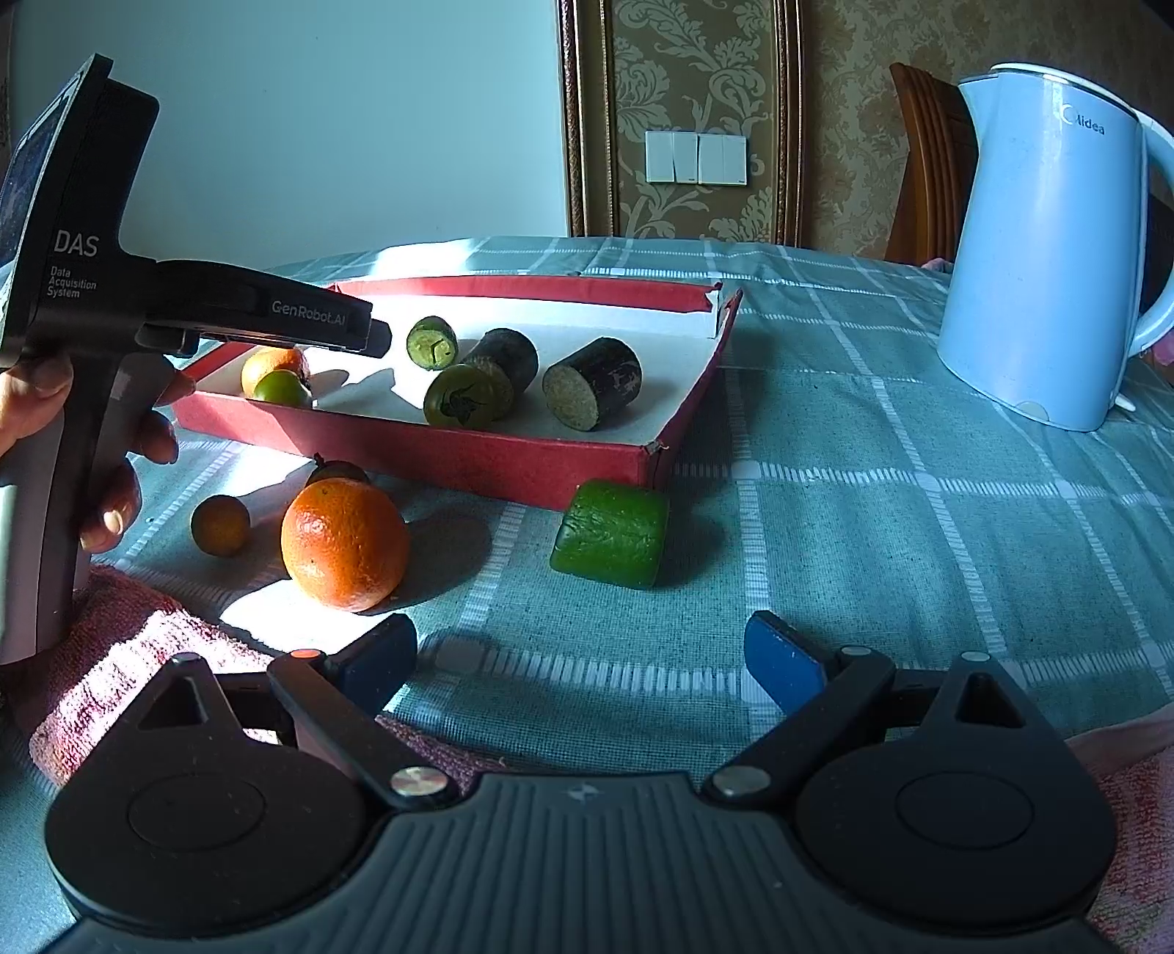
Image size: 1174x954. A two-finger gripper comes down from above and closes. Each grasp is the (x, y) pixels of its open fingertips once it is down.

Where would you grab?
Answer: [[181, 562], [274, 519]]

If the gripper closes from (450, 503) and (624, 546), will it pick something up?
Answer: No

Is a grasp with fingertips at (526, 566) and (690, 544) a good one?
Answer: Yes

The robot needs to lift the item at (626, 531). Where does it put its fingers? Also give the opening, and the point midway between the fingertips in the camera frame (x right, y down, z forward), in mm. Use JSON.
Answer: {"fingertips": [[514, 542], [717, 574]], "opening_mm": 68, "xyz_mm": [10, 23, 178]}

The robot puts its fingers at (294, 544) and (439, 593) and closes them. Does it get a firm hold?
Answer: Yes

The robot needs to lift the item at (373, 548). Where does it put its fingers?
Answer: [[263, 622], [434, 514]]

